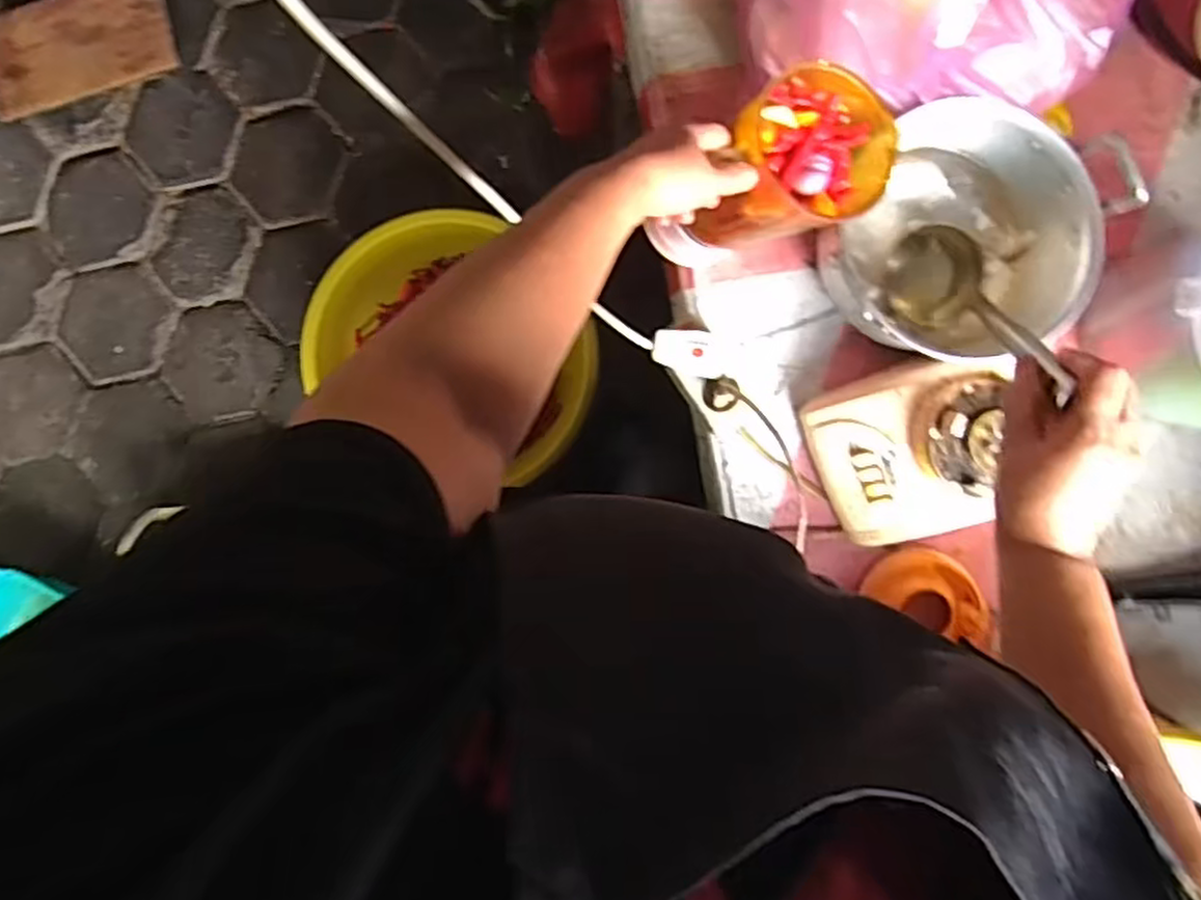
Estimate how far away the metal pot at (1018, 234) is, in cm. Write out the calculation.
Edges: (1038, 117), (887, 346)
Physical size ≈ 24.6 cm
Apparent size = √((1038 - 887)² + (346 - 117)²) = 274 px
Focal length ≈ 740 px
Depth = focal length · physical size / apparent size = 740 · 24.6 / 274 = 66.4 cm
